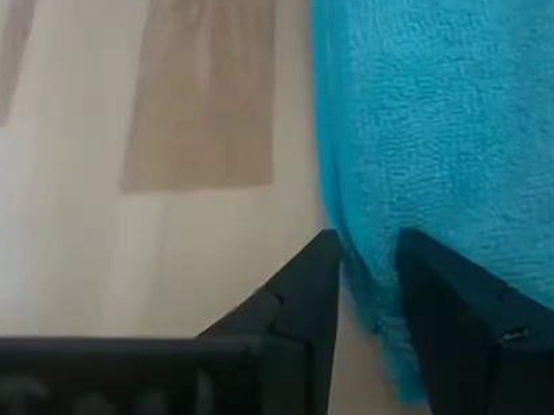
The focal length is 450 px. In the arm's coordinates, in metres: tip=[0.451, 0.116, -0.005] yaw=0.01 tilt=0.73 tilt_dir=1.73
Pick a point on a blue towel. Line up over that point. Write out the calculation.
Blue towel: pixel (540, 119)
Going straight down, the gripper lands at: (369, 245)
Gap right in the picture ≈ 0.044 m
Gap up in the picture ≈ 0.031 m
Picture right, in the arm's axes = (cos(yaw), sin(yaw)) = (cos(0.01), sin(0.01)) = (1.000, 0.010)
Picture up, in the arm's axes = (-sin(yaw), cos(yaw)) = (-0.010, 1.000)
Move = gap right · picture right + gap up · picture up = 0.044 · (1.000, 0.010) + 0.031 · (-0.010, 1.000) = (0.044, 0.031) m
Goal = tip + move = (0.451, 0.116) + (0.044, 0.031) = (0.495, 0.147) m
Distance to move = √(0.044² + 0.031²) = 0.054 m
Lined up already (within 0.02 m)? 0.054 ≥ 0.02, so no
